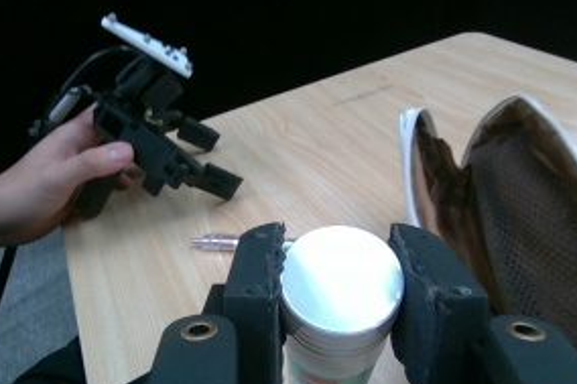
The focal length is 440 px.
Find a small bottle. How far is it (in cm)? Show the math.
Position in the image: (340, 326)
Opposite edges: (287, 331), (389, 331)
Span in pixels = 389 - 287 = 102 px
Actual span ≈ 2.0 cm
Distance from the camera = focal length * actual span / span in pixels = 440 * 2.0 / 102 = 8.6 cm
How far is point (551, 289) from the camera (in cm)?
20.9
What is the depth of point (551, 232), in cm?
21.8
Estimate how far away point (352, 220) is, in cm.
36.1
